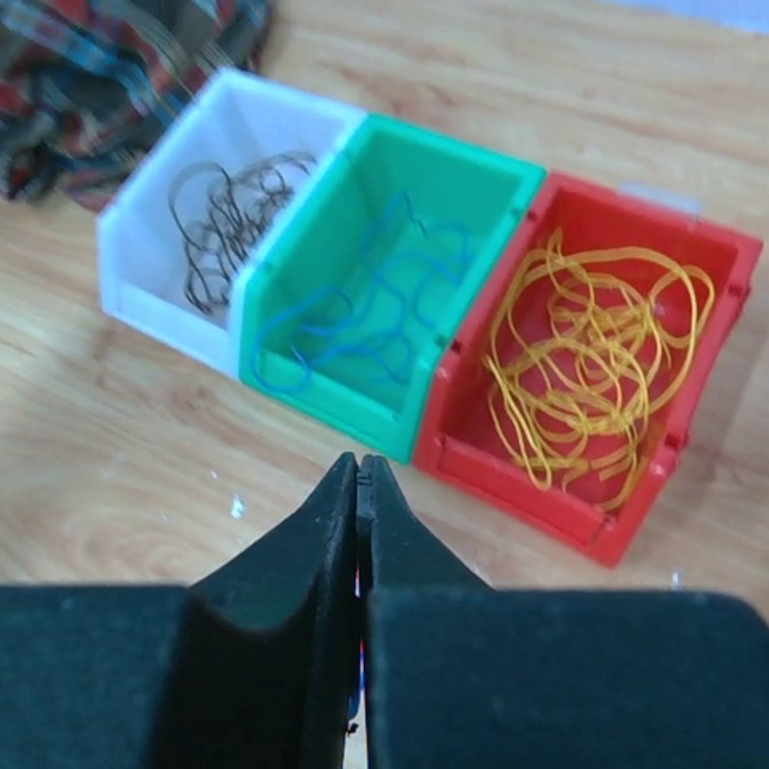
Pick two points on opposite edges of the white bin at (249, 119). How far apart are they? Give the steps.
Physical size ≈ 18.7 cm
Opposite edges: (149, 335), (273, 81)
Size in pixels = √((273 − 149)² + (335 − 81)²) = 283 px
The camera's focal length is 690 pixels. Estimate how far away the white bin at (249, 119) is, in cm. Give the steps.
Distance = focal length × physical size / size in pixels = 690 × 18.7 / 283 = 45.6 cm
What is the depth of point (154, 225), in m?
0.458
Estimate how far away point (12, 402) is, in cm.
48.4
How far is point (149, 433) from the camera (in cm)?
45.5
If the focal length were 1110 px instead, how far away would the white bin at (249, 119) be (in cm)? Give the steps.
Distance = focal length × physical size / size in pixels = 1110 × 18.7 / 283 = 73.3 cm
